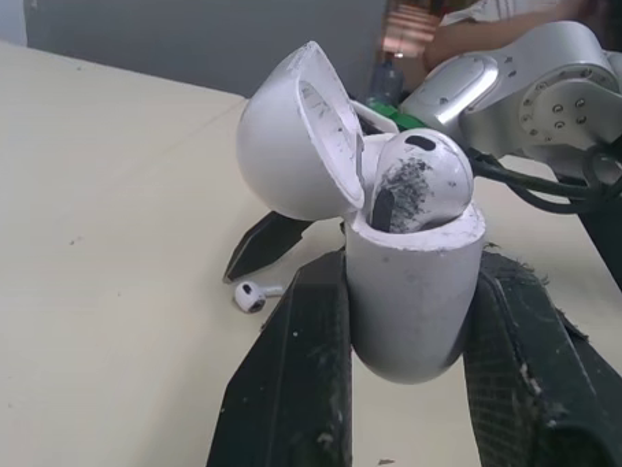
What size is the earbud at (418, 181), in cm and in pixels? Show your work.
Actual size ≈ 1.4 cm
Opposite edges: (375, 176), (472, 189)
Size in pixels = √((472 - 375)² + (189 - 176)²) = 98 px
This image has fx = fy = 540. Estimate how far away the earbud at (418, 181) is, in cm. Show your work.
Distance from the camera = focal length × actual size / size in pixels = 540 × 1.4 / 98 = 7.7 cm
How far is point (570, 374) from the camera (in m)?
0.063
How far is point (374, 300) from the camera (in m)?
0.077
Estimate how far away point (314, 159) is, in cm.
6.9
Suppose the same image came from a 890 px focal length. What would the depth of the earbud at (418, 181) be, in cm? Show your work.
Distance from the camera = focal length × actual size / size in pixels = 890 × 1.4 / 98 = 12.7 cm
